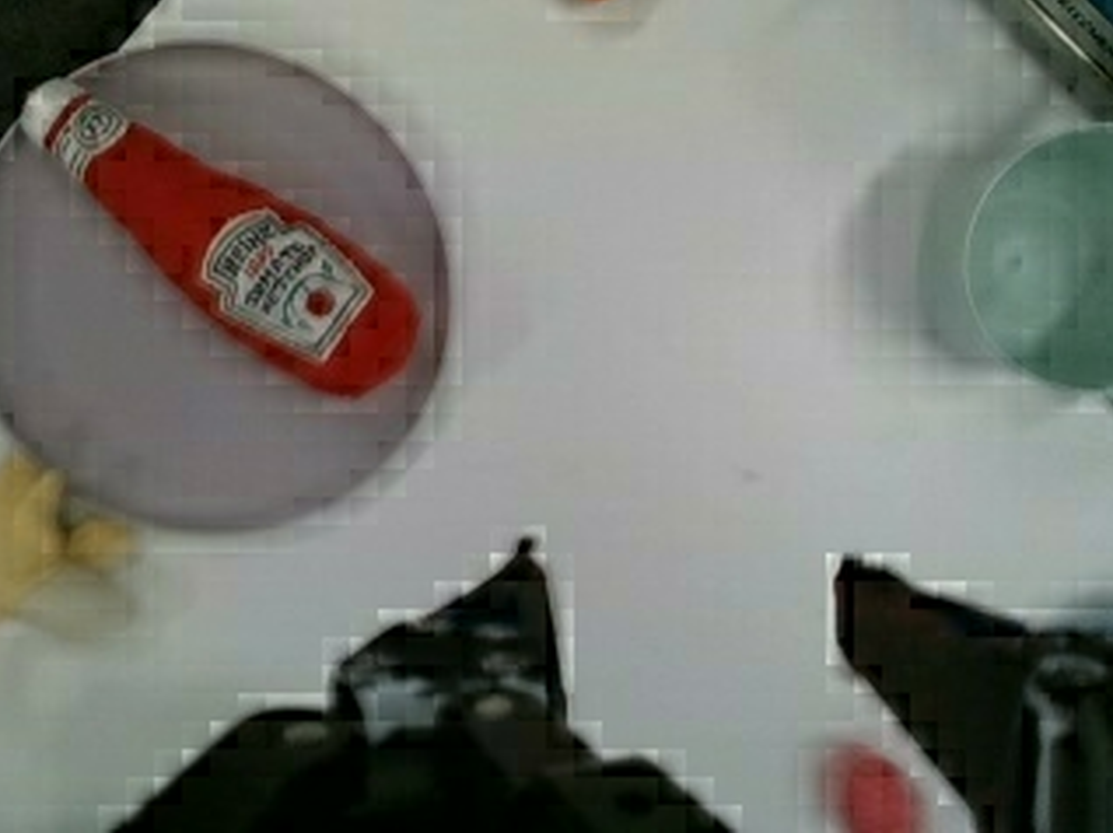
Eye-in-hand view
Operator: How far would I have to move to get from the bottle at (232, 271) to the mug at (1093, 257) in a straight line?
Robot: 409 mm
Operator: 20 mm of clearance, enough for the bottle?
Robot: nope
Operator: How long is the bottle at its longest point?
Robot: 220 mm
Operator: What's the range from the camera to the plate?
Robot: 529 mm
